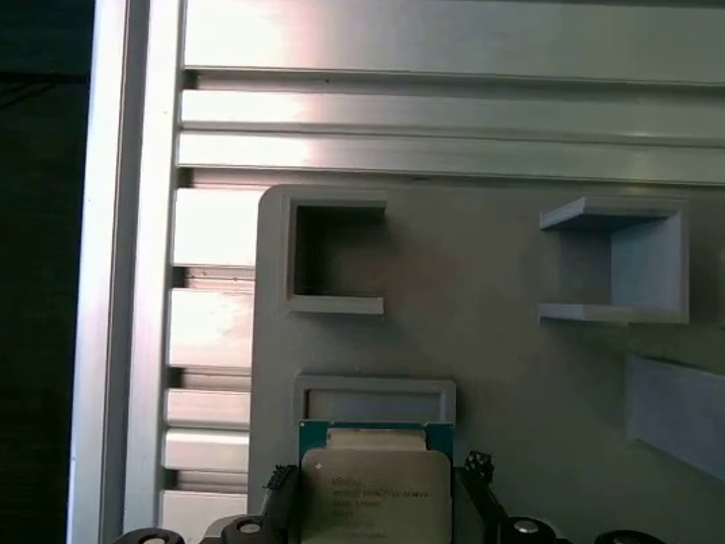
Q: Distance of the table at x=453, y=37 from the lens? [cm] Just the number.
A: 21.5
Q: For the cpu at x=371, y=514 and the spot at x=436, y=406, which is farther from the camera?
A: spot at x=436, y=406
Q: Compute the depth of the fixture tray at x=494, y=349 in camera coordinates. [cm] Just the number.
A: 20.5
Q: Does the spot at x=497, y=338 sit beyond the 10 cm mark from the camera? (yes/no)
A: yes
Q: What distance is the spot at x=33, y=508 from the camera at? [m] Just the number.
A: 1.019
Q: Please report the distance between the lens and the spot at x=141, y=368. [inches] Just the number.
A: 8.3
